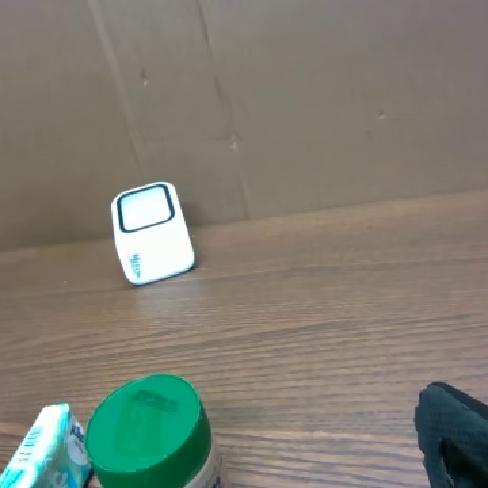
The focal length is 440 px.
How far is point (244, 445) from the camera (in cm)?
30.5
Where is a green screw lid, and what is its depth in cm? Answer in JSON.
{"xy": [149, 429], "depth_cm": 22.9}
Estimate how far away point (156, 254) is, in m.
0.54
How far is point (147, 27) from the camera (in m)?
0.56
